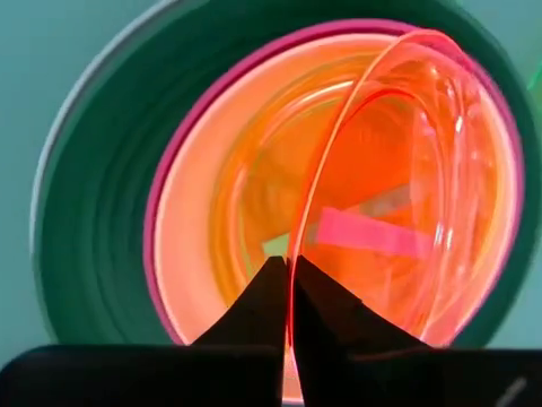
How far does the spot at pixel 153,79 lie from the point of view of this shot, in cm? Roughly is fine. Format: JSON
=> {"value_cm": 17}
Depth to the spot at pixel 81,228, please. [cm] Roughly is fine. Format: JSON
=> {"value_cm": 18}
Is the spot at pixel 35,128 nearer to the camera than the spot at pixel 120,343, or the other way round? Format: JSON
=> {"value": "spot at pixel 35,128"}
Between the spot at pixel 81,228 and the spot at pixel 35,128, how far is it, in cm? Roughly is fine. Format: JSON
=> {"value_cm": 5}
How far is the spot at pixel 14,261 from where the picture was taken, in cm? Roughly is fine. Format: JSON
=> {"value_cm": 17}
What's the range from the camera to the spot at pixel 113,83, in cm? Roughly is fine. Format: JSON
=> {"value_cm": 16}
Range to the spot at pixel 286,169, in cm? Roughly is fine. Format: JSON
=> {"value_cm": 17}
